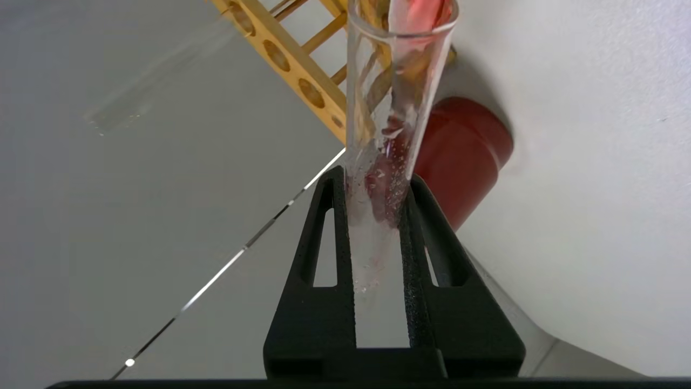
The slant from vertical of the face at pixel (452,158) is 4°.
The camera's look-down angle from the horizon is 13°.
